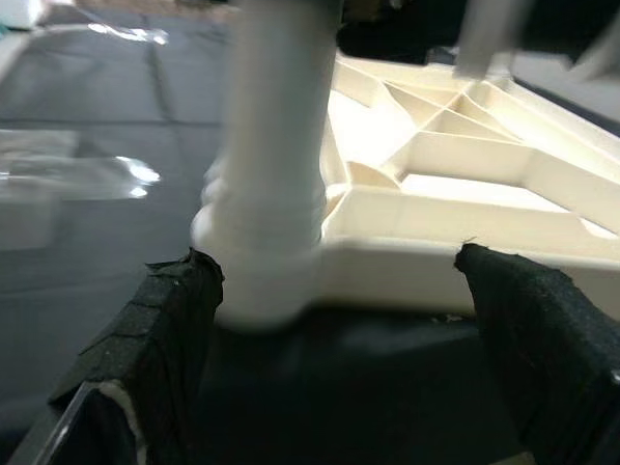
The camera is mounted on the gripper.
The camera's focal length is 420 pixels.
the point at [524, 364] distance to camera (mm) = 73
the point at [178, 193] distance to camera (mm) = 274
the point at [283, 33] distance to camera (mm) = 124
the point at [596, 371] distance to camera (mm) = 58
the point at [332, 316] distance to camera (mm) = 202
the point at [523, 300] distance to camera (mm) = 76
